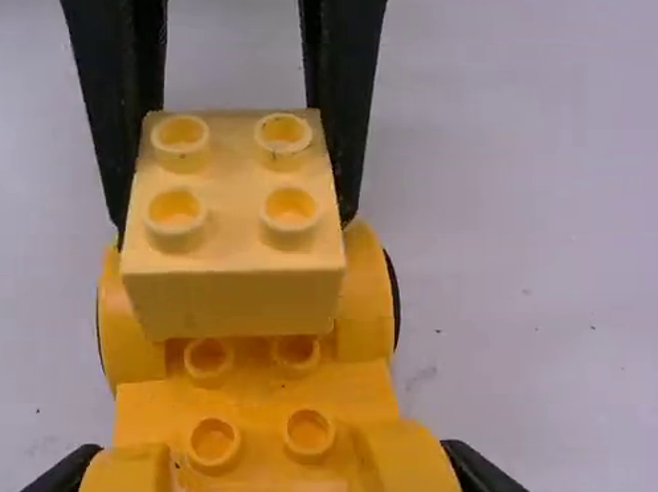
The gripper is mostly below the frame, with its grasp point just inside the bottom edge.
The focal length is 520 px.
fingertips to the yellow block at (233, 246) = 4.5 centimeters
